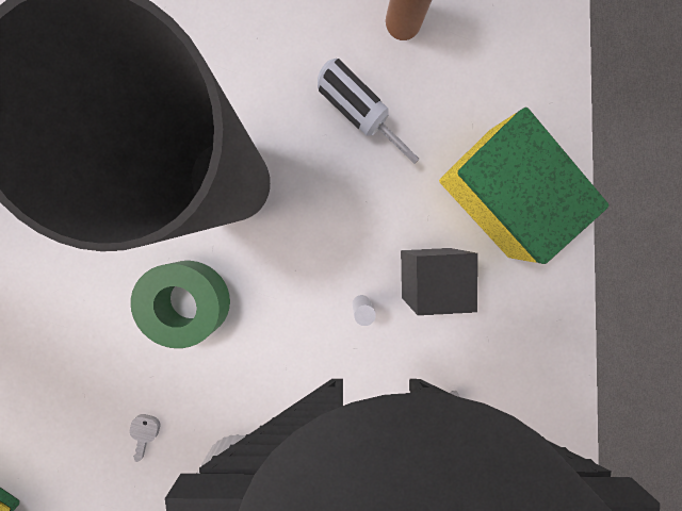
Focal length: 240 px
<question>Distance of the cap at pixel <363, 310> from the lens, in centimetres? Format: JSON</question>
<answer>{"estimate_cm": 17.7}</answer>
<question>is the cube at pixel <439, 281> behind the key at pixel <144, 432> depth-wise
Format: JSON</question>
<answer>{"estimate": false}</answer>
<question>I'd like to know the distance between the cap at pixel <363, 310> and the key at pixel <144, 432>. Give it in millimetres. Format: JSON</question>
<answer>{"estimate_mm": 221}</answer>
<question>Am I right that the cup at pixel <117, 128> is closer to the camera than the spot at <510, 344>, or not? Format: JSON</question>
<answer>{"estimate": true}</answer>
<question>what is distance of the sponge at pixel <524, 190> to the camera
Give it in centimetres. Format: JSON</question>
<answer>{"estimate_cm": 15.9}</answer>
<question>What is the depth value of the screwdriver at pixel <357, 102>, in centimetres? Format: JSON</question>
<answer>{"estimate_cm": 16.3}</answer>
